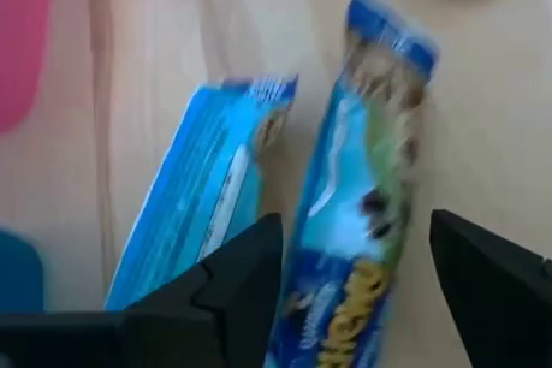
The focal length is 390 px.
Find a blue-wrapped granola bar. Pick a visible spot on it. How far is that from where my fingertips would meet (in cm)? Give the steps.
Where the fingertips would meet: at (354, 223), depth ≈ 11.0 cm
Blue-wrapped granola bar: at (354, 206), depth ≈ 10.2 cm
Forward = object depth - fingertip depth = 10.2 - 11.0 = -0.8 cm
Right of the fingertips ≈ -0.1 cm
Down from the fingertips ≈ -0.6 cm
Total distance = sqrt(forward^2 + right^2 + down^2) = sqrt((-0.8)^2 + (-0.1)^2 + (-0.6)^2) = 1.0 cm
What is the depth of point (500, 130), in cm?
13.4
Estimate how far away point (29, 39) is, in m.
0.157
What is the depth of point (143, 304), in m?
0.061
